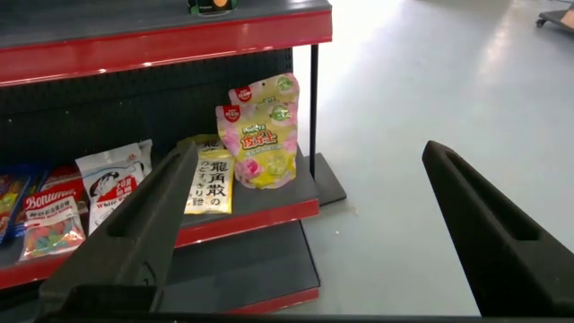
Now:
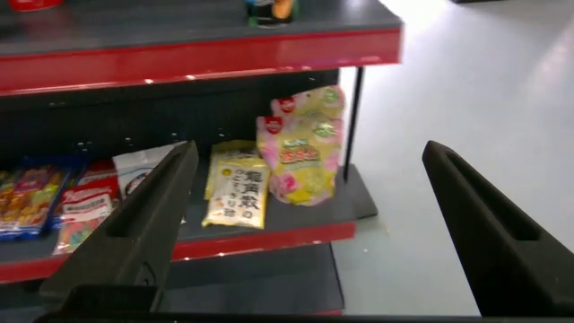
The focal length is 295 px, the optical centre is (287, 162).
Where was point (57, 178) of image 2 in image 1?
[17, 187]
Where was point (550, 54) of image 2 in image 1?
[491, 40]
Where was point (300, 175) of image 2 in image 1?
[261, 159]
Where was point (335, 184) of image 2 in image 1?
[296, 165]
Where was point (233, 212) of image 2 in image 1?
[201, 200]
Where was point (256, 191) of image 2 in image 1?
[222, 179]
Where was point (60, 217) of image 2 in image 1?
[23, 224]
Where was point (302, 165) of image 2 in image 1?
[263, 149]
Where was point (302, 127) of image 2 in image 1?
[259, 113]
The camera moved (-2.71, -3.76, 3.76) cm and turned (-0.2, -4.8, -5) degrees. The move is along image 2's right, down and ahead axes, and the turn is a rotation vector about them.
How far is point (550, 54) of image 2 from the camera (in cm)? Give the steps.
In image 1: (491, 40)
Lens distortion: small
Without the rotation = (491, 40) rotated by (0.2, 4.8, 5) degrees = (541, 51)
Parallax in x = 541 - 550 = -9 px, too small to triangulate
Estimated depth: about 215.1 cm
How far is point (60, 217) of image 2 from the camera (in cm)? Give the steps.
In image 1: (23, 224)
Lens distortion: small
Without the rotation = (23, 224) rotated by (0.2, 4.8, 5) degrees = (61, 198)
Parallax in y = 198 - 217 = -19 px
Pixels from centre = 198 - 162 = 36 px
Depth = (focal length * move down - pixels from centre * move ahead) / parallax = (295 * (-3.76) - 36 * 3.76) / (-19) = (-1109.2 - 135.36) / (-19) = -1244.56 / (-19) = 65.5 cm
